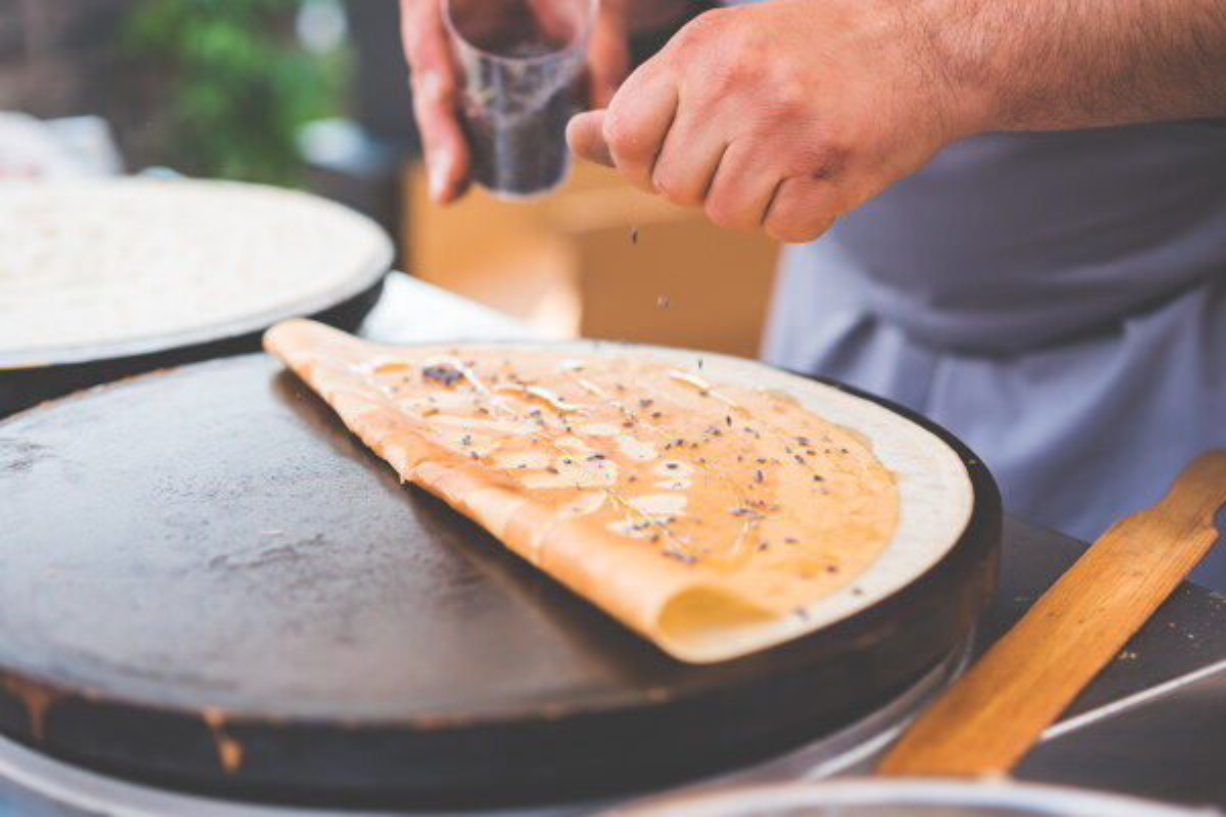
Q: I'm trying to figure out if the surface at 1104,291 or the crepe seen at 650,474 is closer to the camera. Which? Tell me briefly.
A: That would be the crepe seen at 650,474.
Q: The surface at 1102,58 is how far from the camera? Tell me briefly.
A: 67.1 cm.
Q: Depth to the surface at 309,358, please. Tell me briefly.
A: About 74.2 cm from the camera.
